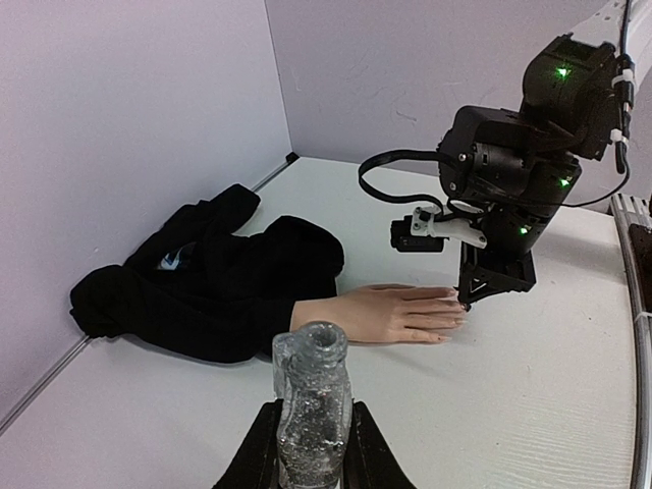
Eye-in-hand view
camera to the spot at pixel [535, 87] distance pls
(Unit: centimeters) It's about 21.8 cm away.
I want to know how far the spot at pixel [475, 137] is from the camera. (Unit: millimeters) Roughly 214 mm.
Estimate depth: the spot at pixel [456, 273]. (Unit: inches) Depth: 17.8 in.
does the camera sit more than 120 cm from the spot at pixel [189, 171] no
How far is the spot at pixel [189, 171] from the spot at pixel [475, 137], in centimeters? That's roughly 52.7 cm.
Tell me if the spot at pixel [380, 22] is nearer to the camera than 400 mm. no
